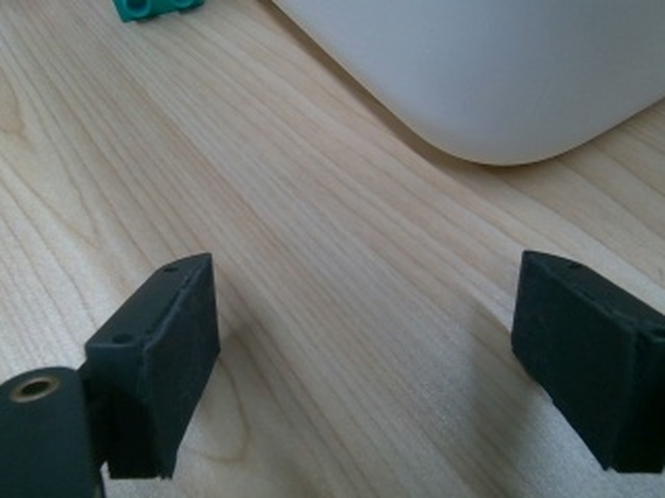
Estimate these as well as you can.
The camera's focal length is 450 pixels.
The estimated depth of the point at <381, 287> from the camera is 11.3 cm.
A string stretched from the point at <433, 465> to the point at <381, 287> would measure 4.1 cm.
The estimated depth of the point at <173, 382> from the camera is 6.8 cm.
